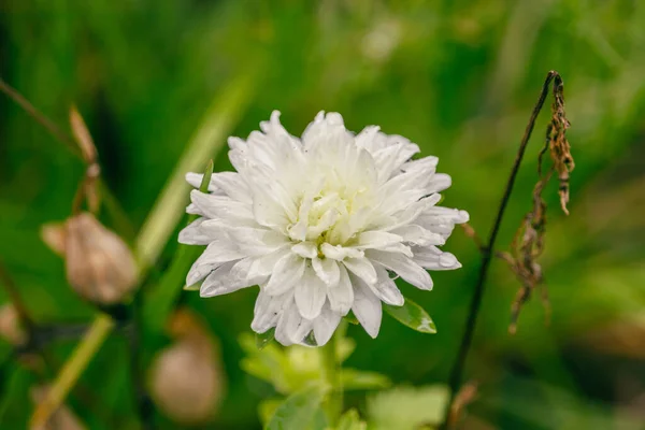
Give the depth of the white flower relative to the camera. Answer in cm. Number only.
Answer: 13.7
Say which is nearer to the lens: the thin twig located at <488, 254> or the dried seed pod located at <187, 373>.
Answer: thin twig
How far is the point at <100, 38> from me, looking through this camera, in cm? Number only.
Answer: 25.7
How big is the depth gap between the point at <199, 103> and the point at <203, 367>, in cm? Number only.
Answer: 5.9
Compute the depth of the point at <113, 41> in camera coordinates. Answer in cm. Number only.
Answer: 25.6
